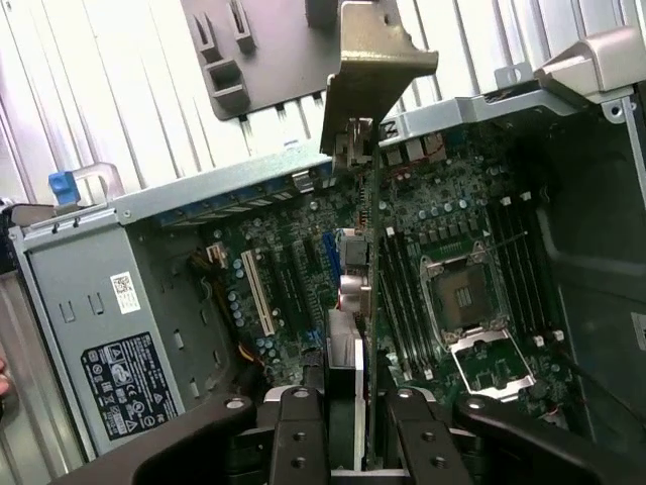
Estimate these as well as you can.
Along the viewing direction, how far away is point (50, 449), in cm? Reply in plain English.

The range from the camera to point (50, 449) is 42.6 centimeters.

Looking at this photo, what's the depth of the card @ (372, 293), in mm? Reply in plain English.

The range from the camera to the card @ (372, 293) is 132 millimeters.

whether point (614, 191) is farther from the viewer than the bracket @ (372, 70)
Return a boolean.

True

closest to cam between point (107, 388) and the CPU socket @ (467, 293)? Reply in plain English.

Between point (107, 388) and the CPU socket @ (467, 293), the one more in the foreground is point (107, 388).

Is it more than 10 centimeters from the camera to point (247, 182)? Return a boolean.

True

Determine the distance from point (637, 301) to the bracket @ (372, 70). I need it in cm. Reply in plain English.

The direct distance between point (637, 301) and the bracket @ (372, 70) works out to 31.5 centimeters.

